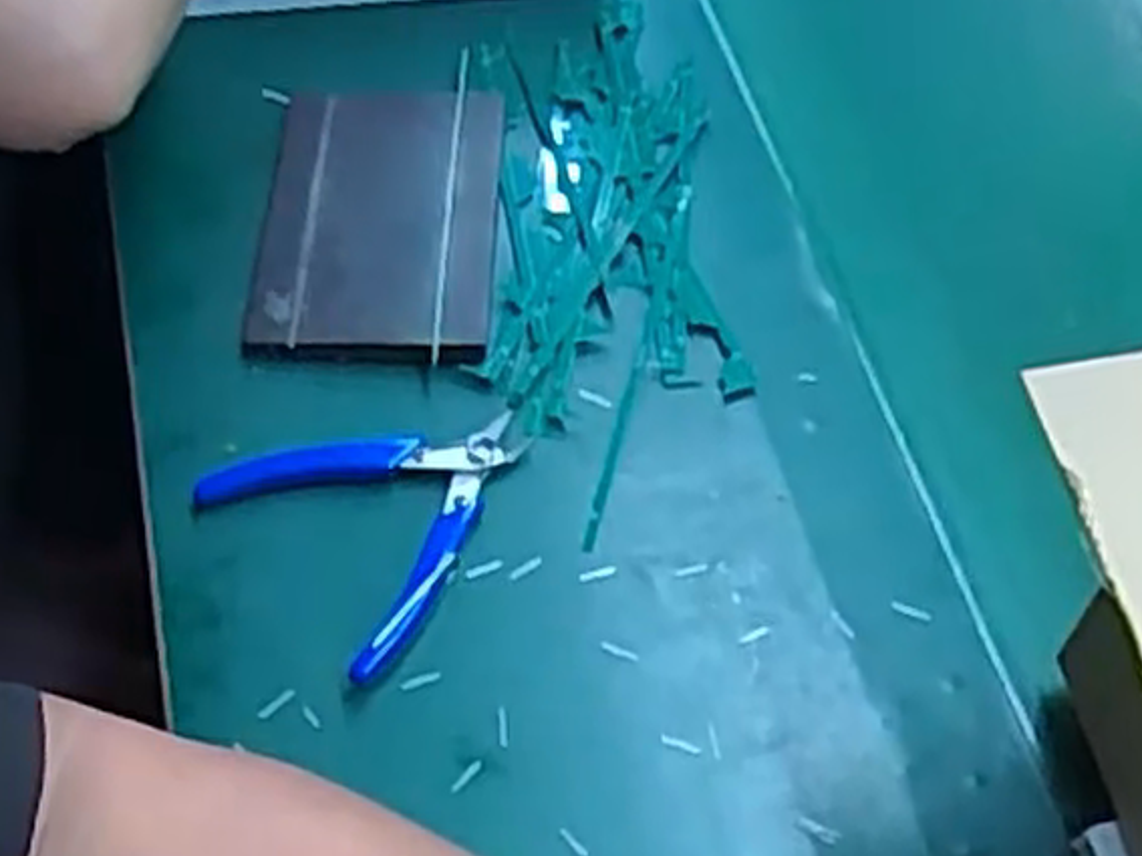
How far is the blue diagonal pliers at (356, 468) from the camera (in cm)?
57.8
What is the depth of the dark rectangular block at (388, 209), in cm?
64.6
